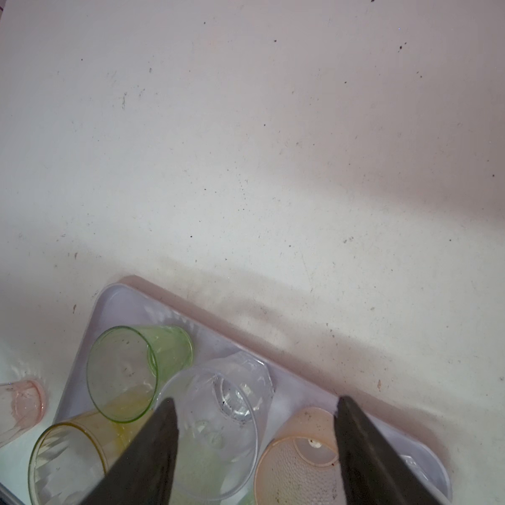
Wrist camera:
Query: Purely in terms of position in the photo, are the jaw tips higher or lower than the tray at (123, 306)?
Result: The jaw tips are lower in the photo.
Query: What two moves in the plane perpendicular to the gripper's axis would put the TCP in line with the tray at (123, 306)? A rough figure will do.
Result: Shift 16 centimeters left and 12 centimeters down.
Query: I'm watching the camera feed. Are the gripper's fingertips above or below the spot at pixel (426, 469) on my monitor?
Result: The gripper's fingertips appear above the spot at pixel (426, 469) in the picture.
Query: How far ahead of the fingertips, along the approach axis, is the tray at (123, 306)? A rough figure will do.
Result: 21 centimeters more.
